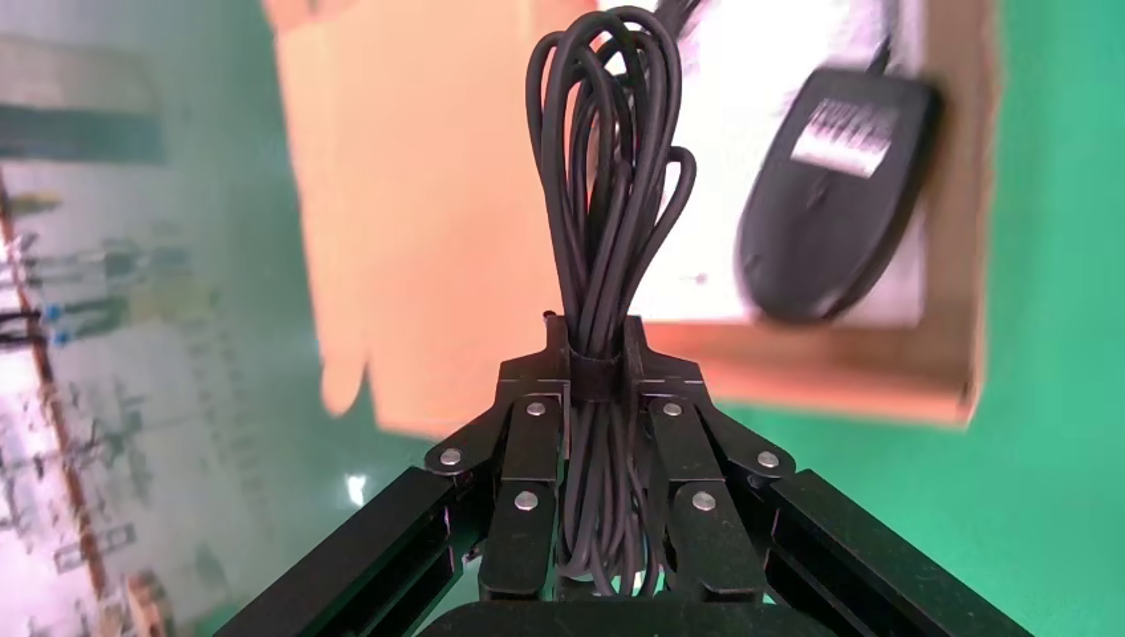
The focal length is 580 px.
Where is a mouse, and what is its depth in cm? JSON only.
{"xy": [829, 199], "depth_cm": 23.2}
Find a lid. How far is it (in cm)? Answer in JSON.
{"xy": [425, 239], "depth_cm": 40.3}
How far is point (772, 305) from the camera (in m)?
0.26
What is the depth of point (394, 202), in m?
0.41
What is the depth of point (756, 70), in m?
0.26
